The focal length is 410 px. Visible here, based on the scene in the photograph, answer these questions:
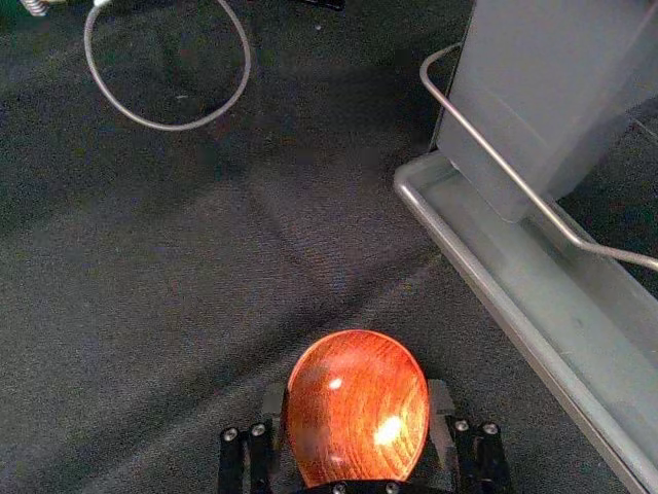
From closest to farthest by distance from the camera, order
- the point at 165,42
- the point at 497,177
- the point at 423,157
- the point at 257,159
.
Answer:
the point at 497,177 → the point at 423,157 → the point at 257,159 → the point at 165,42

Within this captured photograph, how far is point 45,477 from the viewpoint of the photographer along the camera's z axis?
178 millimetres

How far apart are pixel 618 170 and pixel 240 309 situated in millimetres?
245

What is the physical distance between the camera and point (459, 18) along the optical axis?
1.051ft

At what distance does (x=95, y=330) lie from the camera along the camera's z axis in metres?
0.207

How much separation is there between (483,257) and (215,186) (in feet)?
0.528

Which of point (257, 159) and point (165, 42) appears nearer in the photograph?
point (257, 159)

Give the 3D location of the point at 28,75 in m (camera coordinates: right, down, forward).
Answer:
(-0.218, -0.125, 0.291)

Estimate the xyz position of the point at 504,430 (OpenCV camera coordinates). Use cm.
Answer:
(8.1, 8.4, 18.5)

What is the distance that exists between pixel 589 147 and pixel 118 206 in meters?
0.241

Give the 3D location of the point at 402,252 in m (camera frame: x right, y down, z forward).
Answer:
(0.041, 0.003, 0.226)

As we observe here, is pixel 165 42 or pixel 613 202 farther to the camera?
pixel 165 42

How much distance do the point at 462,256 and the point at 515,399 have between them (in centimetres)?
7.2

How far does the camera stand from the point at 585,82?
120mm

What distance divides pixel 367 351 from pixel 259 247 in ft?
0.314

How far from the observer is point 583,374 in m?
0.192

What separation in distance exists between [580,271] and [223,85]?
0.829 feet

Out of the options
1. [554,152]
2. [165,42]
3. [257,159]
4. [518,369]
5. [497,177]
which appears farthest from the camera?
[165,42]

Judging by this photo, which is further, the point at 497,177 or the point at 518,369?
the point at 518,369

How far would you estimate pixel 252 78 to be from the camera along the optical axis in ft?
0.942

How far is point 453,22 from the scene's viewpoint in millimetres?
318

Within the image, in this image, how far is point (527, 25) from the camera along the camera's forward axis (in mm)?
129

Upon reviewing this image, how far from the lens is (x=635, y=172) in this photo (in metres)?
0.251
